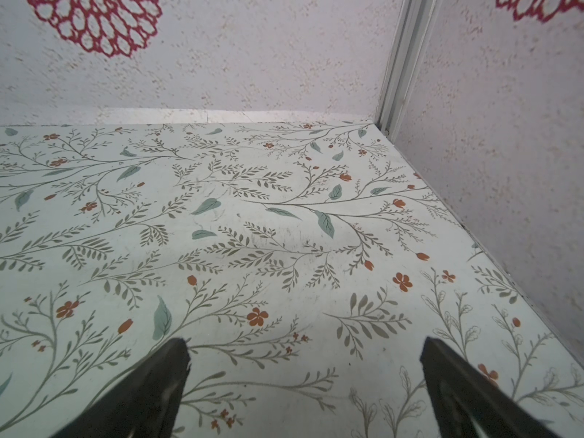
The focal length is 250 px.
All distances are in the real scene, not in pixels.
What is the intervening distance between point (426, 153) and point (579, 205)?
209 millimetres

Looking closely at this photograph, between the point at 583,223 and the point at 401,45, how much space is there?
34.2 cm

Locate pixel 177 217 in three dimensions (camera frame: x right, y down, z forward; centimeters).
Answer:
(-11.6, -0.2, 25.9)

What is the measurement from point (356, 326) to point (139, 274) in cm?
18.1

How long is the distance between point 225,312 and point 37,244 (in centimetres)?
18.4

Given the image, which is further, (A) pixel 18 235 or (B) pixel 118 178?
(B) pixel 118 178

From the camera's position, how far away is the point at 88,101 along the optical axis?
1.340ft

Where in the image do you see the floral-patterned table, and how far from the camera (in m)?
[261,227], 0.253 m

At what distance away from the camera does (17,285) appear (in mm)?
203

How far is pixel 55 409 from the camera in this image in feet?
0.494

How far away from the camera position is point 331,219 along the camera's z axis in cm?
26.4

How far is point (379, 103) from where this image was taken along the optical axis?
46.7 cm

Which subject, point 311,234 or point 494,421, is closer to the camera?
point 494,421

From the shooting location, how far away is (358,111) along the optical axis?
0.480 m

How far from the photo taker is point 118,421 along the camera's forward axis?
0.214 feet

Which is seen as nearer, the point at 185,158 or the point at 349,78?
the point at 185,158

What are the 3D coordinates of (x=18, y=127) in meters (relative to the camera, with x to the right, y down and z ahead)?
(-0.391, -0.123, 0.372)

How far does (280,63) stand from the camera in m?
0.409
